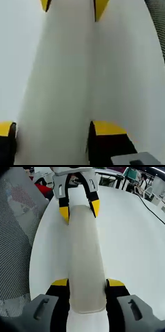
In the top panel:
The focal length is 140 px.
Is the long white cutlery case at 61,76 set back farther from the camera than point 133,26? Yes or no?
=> no
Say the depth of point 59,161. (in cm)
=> Depth: 9.5 cm.
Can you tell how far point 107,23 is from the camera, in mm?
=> Approximately 185 mm.
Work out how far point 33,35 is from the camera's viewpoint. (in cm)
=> That's 16.9 cm.
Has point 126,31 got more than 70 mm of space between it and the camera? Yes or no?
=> yes
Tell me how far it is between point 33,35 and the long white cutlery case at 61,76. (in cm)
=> Around 8.6 cm.
